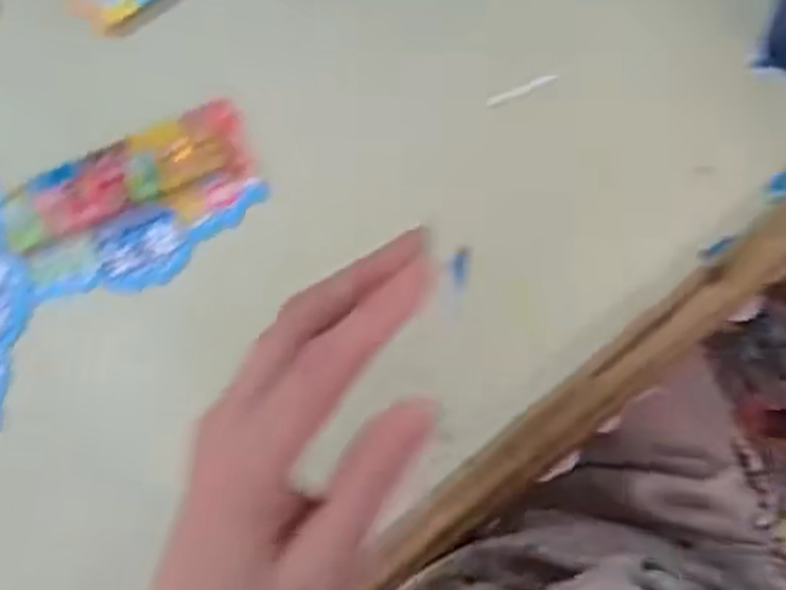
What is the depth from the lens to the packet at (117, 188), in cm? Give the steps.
Opposite edges: (21, 263), (254, 162)
Actual span parallel to the image plane ≈ 13.4 cm
Span in pixels = sqrt((254 - 21)^2 + (263 - 162)^2) = 254 px
Focal length ≈ 840 px
Distance from the camera = focal length * actual span / span in pixels = 840 * 13.4 / 254 = 44.3 cm
